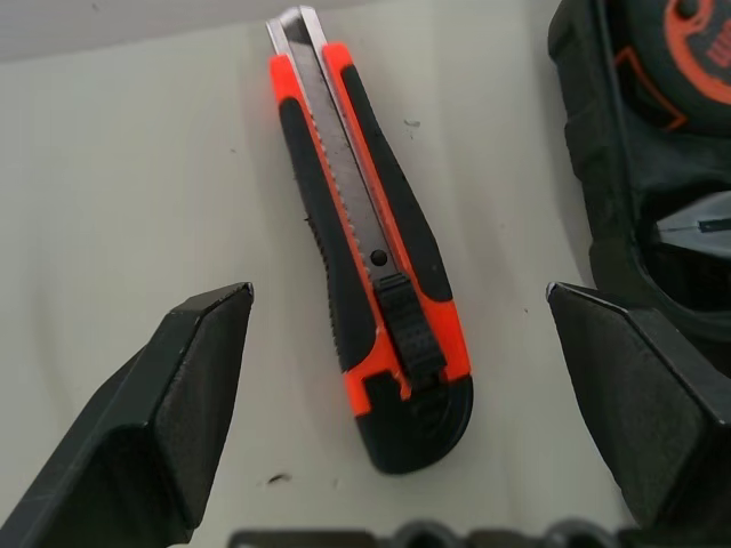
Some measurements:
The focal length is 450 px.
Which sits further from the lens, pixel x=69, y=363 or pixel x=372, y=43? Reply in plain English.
My answer is pixel x=372, y=43.
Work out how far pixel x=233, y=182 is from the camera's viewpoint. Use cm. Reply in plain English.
Estimated at 15.2 centimeters.
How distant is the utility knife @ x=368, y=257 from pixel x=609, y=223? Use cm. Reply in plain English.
Looks like 7.6 centimeters.
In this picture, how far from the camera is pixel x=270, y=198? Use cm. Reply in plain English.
Somewhere near 15.2 centimeters.
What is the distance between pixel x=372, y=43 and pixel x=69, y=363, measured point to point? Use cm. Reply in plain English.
It's about 14.9 centimeters.
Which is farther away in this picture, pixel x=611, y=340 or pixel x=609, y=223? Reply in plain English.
Pixel x=609, y=223, I'd say.
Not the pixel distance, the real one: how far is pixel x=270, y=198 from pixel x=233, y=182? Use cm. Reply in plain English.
Just about 1.3 centimeters.
